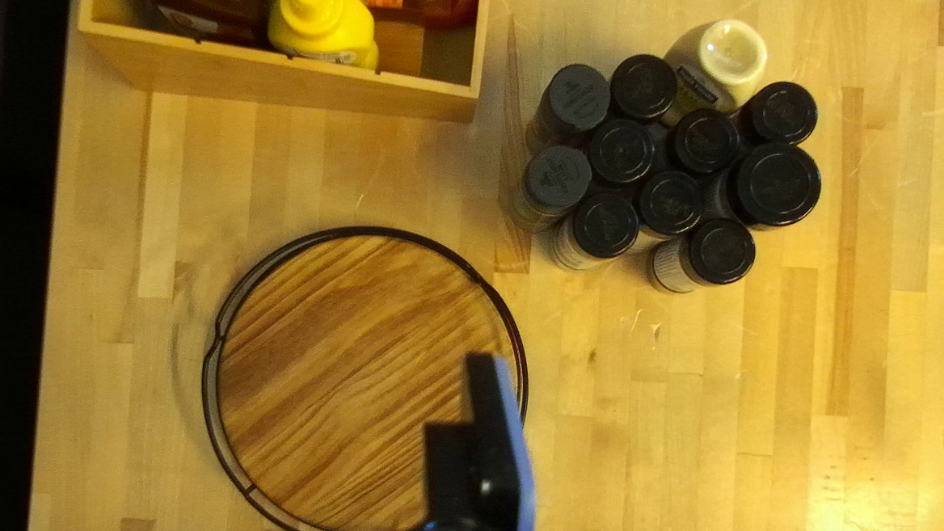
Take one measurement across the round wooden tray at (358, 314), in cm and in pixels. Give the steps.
Real size ~ 24.4 cm
Opposite edges: (244, 493), (461, 259)
Size in the image = sqrt((461 - 244)**2 + (493 - 259)**2) = 319 px
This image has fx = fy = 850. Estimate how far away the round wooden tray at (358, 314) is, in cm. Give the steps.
Distance from the camera = focal length * real size / size in the image = 850 * 24.4 / 319 = 65.0 cm
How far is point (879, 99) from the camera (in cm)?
66.9
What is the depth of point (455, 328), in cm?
64.7
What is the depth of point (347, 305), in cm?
64.9
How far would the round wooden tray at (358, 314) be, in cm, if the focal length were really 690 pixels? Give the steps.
Distance from the camera = focal length * real size / size in the image = 690 * 24.4 / 319 = 52.8 cm
